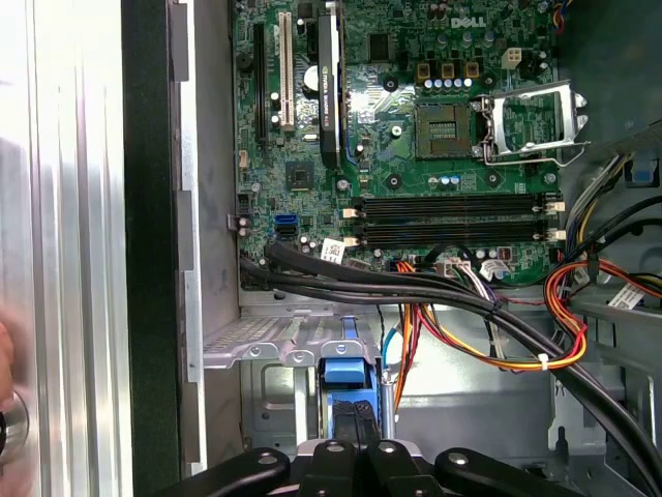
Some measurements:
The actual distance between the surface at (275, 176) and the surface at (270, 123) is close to 4.0 cm.
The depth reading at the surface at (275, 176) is 31.1 cm.
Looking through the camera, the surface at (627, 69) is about 24.2 cm away.
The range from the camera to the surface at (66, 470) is 33.2 cm.
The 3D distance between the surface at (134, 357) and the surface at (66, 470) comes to 26.5 cm.
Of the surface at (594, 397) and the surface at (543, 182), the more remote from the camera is the surface at (543, 182).
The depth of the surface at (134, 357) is 15.6 cm.
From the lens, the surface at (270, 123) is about 31.0 cm away.
